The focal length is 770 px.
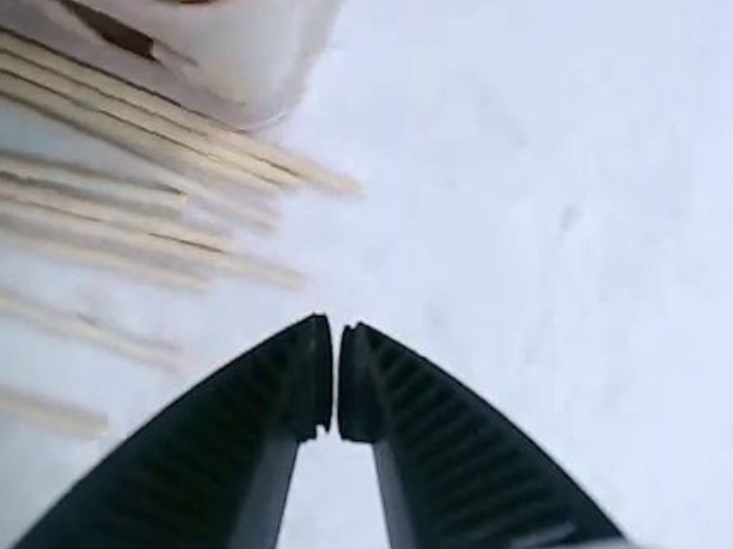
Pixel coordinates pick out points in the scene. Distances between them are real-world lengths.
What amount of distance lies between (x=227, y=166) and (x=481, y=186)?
8.8 centimetres

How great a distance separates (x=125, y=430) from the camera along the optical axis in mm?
271

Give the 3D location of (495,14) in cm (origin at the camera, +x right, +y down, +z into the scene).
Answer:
(4.5, -9.0, 26.6)

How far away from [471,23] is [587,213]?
0.079 m

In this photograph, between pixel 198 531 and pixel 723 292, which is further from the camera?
pixel 723 292

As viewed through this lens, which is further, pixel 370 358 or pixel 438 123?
pixel 438 123

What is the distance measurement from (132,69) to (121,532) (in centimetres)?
19.7

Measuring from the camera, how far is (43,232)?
259mm

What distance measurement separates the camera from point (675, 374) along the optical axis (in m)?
0.283

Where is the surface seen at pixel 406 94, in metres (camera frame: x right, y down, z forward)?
(0.014, -0.062, 0.266)

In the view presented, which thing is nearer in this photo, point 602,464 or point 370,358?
point 370,358

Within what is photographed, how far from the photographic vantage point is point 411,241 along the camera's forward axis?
0.889 feet

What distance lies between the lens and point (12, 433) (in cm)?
26.6

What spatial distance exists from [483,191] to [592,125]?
45 mm

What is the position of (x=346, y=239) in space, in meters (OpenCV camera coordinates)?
(-0.007, -0.012, 0.269)

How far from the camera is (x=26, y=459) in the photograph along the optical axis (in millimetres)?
267

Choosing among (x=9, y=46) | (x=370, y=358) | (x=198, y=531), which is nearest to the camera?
(x=198, y=531)

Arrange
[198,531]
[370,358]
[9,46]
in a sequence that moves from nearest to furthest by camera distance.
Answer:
[198,531]
[370,358]
[9,46]

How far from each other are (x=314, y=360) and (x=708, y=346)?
0.667ft

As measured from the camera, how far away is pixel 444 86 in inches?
10.49

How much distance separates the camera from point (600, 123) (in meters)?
0.272

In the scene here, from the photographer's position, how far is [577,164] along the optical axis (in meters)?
0.273

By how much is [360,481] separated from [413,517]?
0.191 meters
